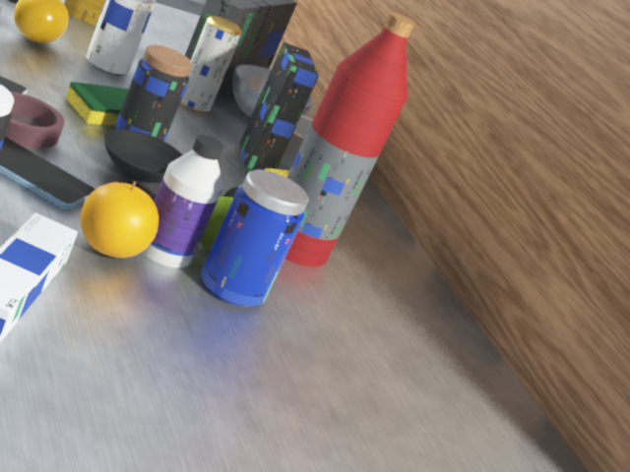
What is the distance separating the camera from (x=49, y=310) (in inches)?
40.85

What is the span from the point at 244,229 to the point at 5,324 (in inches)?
11.30

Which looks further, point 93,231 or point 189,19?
point 189,19

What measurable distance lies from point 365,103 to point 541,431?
0.412m

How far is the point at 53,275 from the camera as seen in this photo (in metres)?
1.082

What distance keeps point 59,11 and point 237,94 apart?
11.17 inches

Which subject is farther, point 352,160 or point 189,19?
point 189,19

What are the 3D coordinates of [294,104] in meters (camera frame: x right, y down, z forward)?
(-0.027, -0.174, 1.472)

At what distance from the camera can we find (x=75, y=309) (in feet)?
3.467

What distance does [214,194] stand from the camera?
1174 millimetres

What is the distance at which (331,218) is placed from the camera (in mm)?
1313

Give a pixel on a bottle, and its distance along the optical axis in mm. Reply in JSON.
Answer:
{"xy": [348, 138], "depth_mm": 1264}

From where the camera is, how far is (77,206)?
4.030 feet

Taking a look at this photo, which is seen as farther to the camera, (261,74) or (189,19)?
(189,19)

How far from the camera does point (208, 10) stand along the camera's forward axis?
163.8 cm

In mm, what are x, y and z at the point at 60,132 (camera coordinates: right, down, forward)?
(-305, -125, 1337)

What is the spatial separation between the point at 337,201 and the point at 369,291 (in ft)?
0.413

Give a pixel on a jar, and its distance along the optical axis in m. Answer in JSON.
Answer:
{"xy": [254, 238], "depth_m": 1.146}

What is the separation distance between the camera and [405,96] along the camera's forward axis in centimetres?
126.7
